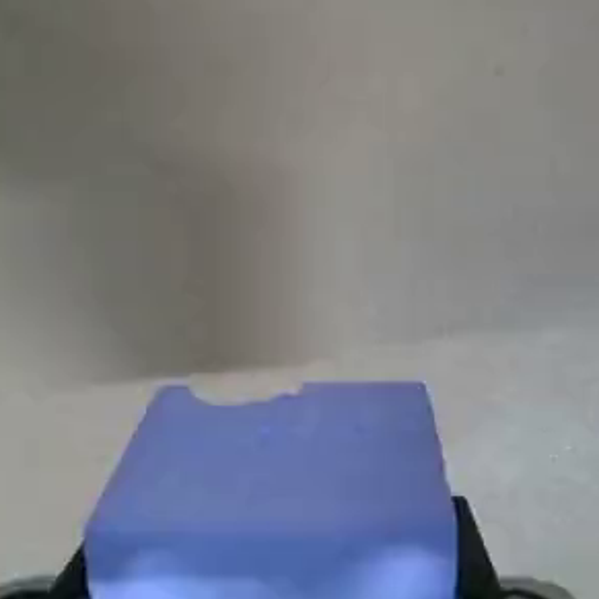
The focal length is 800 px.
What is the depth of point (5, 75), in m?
0.221
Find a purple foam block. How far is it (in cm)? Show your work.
Position in the image: (268, 540)
Edges: (87, 558), (453, 558)
Apparent span = 453 − 87 = 366 px
Actual span ≈ 5.5 cm
Distance from the camera = focal length × actual span / apparent span = 800 × 5.5 / 366 = 12.0 cm
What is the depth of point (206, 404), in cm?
15.9
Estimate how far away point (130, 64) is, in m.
0.224
